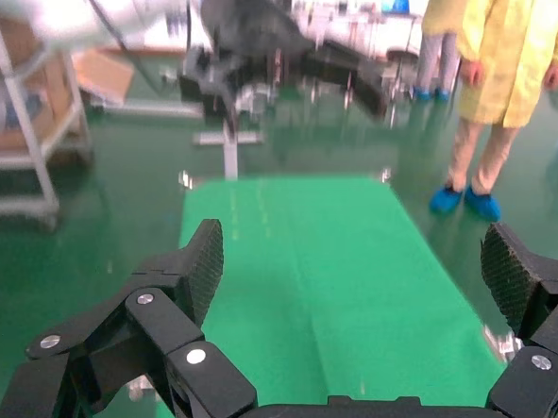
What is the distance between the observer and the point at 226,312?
2.486 feet

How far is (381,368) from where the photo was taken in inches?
25.32

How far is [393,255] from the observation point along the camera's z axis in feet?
2.749

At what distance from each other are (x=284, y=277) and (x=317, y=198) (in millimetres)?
267

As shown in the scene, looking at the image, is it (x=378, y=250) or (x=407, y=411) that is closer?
(x=407, y=411)

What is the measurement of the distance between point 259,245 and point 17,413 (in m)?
0.818

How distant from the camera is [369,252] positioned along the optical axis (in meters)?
0.850

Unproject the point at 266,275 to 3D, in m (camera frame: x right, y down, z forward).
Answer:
(-0.021, 0.132, 0.822)

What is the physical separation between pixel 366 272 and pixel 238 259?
0.265m

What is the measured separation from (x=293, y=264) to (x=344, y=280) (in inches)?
4.37

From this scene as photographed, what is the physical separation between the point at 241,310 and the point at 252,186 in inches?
15.72

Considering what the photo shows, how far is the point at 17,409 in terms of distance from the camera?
7.8cm

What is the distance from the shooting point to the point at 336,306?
748 millimetres

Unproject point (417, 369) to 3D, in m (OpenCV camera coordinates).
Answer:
(0.222, 0.257, 0.635)

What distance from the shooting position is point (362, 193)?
101.5cm

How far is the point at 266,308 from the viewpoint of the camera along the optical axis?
2.491 feet

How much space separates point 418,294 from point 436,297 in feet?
0.110

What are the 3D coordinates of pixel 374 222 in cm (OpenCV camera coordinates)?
(22.0, 3.0, 92.5)

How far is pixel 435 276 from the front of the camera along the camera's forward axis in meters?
0.782
